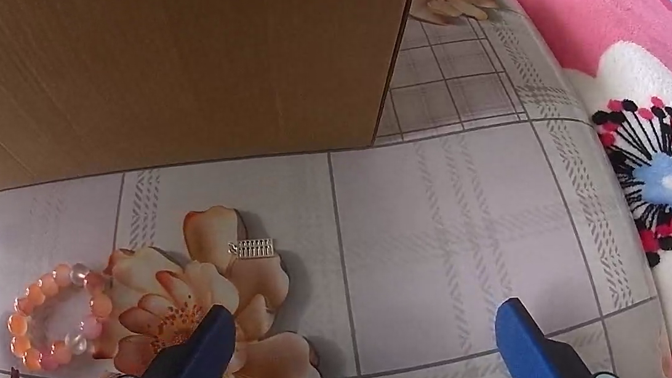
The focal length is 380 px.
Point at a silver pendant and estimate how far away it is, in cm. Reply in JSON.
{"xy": [253, 249], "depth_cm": 14.3}
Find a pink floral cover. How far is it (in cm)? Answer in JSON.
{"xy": [613, 6], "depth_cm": 22.1}
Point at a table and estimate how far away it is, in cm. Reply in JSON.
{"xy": [466, 197], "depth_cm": 15.5}
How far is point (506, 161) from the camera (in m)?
0.16
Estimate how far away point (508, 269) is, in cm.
14.0
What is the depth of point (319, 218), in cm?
15.3
